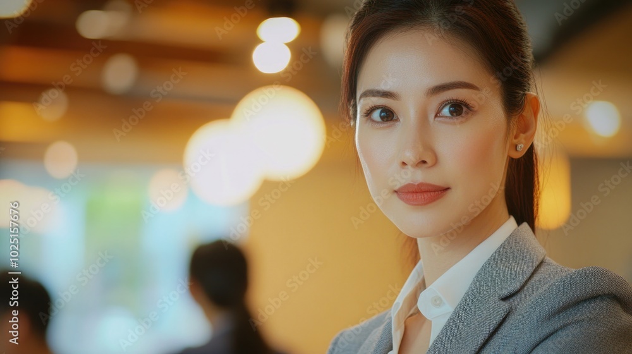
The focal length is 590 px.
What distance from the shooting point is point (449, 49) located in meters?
1.06

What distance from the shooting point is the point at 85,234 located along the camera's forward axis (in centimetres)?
329

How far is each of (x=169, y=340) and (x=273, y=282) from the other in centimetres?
65

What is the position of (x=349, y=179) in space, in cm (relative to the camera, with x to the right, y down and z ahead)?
(20, 1, 353)

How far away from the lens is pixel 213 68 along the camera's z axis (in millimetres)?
3365

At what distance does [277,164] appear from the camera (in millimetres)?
3520

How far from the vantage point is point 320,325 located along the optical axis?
3.48 m

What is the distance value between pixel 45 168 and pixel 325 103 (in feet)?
5.16

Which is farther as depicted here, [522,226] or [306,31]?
[306,31]

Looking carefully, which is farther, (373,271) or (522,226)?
(373,271)

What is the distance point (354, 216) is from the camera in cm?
355

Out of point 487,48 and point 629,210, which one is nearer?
point 487,48

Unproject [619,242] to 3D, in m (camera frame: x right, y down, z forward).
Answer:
(1.54, 0.33, 3.02)

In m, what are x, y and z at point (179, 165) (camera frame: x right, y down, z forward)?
(-0.80, -0.07, 3.47)

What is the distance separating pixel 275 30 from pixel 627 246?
2.13 metres

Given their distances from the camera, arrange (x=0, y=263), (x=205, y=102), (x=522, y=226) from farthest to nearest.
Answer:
(x=205, y=102), (x=0, y=263), (x=522, y=226)

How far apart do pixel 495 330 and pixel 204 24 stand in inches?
104

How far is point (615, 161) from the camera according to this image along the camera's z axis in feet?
9.93

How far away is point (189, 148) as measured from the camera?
346 centimetres

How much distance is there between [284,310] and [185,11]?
177cm

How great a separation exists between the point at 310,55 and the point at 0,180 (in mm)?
1787

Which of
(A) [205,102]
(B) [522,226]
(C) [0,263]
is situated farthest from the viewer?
(A) [205,102]

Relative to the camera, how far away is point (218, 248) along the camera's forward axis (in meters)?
3.39
